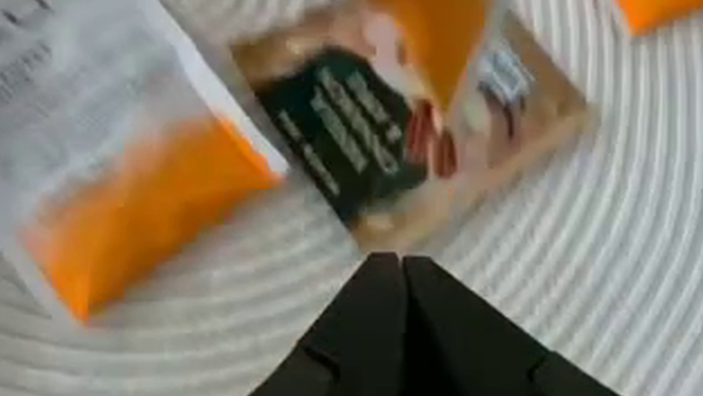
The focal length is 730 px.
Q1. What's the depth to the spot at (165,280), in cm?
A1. 16.9 cm from the camera.

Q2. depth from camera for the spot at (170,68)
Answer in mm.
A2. I'd estimate 182 mm.

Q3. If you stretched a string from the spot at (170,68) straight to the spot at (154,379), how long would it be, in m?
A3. Somewhere around 0.075 m.

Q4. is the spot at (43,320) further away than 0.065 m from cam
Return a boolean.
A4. True

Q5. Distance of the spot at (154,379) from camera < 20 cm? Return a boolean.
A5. True

